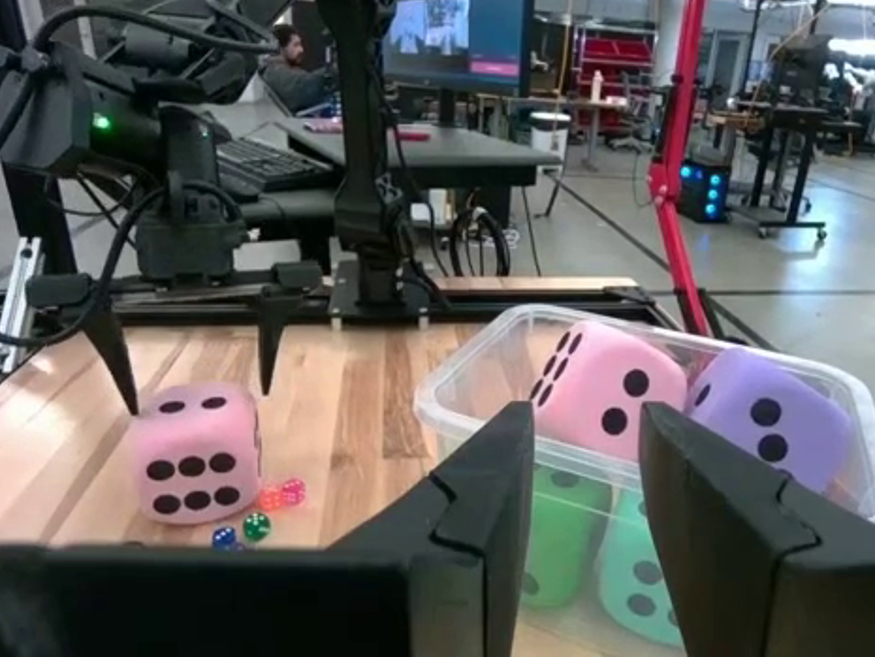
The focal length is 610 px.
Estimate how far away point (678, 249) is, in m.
0.613
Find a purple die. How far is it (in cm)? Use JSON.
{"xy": [764, 411], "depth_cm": 35.4}
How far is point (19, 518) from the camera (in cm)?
43.1
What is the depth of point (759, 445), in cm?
35.5
